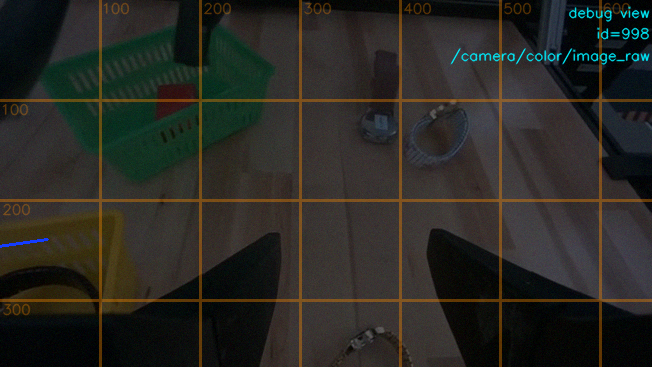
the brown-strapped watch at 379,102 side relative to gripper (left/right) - right
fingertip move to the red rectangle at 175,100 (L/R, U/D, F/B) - left by 0.152 m, up by 0.027 m, forward by 0.214 m
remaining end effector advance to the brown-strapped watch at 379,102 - 0.234 m
